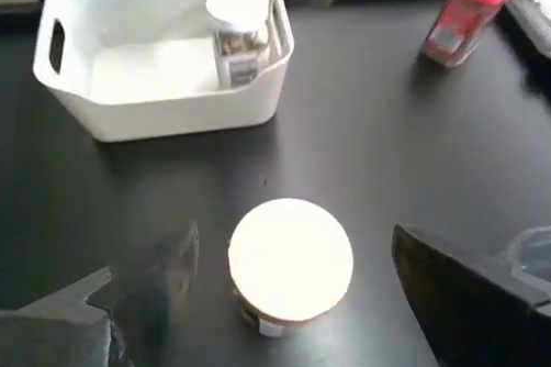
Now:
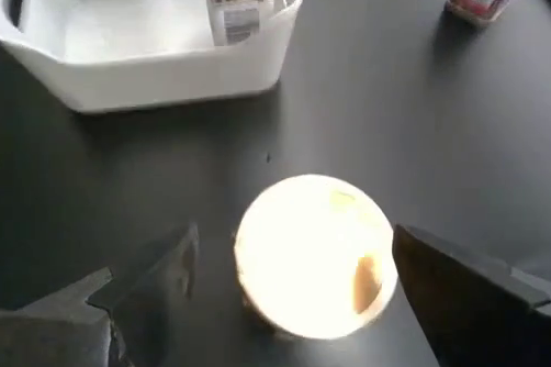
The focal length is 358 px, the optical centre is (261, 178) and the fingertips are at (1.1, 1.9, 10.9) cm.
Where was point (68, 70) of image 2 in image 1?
[98, 109]
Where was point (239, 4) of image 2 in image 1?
[241, 56]
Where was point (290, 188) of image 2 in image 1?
[278, 205]
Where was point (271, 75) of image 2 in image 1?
[268, 110]
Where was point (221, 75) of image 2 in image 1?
[225, 111]
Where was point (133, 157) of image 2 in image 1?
[147, 179]
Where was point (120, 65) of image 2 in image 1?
[141, 104]
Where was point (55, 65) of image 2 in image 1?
[88, 104]
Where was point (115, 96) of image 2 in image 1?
[135, 128]
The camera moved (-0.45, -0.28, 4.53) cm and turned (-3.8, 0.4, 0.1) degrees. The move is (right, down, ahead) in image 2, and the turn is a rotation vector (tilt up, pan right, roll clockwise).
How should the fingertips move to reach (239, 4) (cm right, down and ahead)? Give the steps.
Match in image 1: (241, 56)
Lens distortion: small
With the camera's turn undone = (241, 56) rotated by (3.8, -0.4, -0.1) degrees = (238, 29)
Shift in y = 29 - 4 = 25 px
Pixels from centre = 29 - 178 = -149 px
Depth = (focal length × move down - pixels from centre × move ahead) / shift = (358 × (-0.28) - (-149) × 4.53) / 25 = (-100.24 - (-674.97)) / 25 = 574.73 / 25 = 23.0 cm
Right of the camera = (x - centre x) × depth / focal length = (239 - 261) × 23.0 / 358 = -1.4 cm
Down from the camera = (y - centre y) × depth / focal length = (4 - 178) × 23.0 / 358 = -11.2 cm
From the fingertips = (right, down, depth) - fingertips = (-1.4, -11.2, 23.0) - (1.1, 1.9, 10.9) = (-2.5, -13.1, 12.1) cm
Between the fingers? no
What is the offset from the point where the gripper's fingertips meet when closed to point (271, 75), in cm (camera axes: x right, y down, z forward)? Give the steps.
Match in image 1: (268, 110)
Lens distortion: small, but the shift is too small to rely on once the turn is undone
Depth by eye ≈ 28.6 cm
Right of the camera = (x - centre x) × depth / focal length = (271 - 261) × 28.6 / 358 = 0.8 cm
Down from the camera = (y - centre y) × depth / focal length = (75 - 178) × 28.6 / 358 = -8.2 cm
From the fingertips = (right, down, depth) - fingertips = (0.8, -8.2, 28.6) - (1.1, 1.9, 10.9) = (-0.3, -10.1, 17.7) cm
Between the fingers? no
